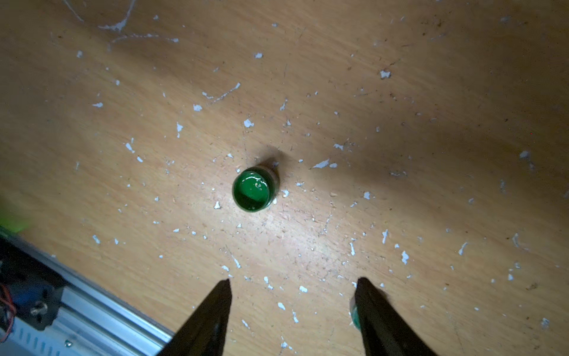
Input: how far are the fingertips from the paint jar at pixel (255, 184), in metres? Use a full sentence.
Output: Distance from the claw tips to the paint jar at pixel (255, 184) is estimated at 0.076 m.
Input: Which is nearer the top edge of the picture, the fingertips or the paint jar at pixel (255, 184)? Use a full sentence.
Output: The paint jar at pixel (255, 184) is closer to the top edge than the fingertips.
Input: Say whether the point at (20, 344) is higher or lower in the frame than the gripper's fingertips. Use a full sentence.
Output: In the frame, the point at (20, 344) appears lower than the gripper's fingertips.
